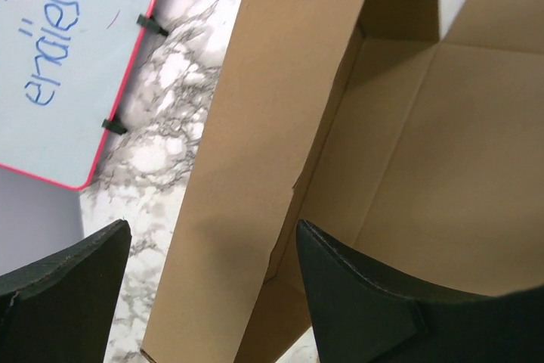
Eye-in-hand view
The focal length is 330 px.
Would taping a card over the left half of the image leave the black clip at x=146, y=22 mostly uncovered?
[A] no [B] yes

A

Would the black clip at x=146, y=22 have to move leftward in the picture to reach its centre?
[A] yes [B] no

B

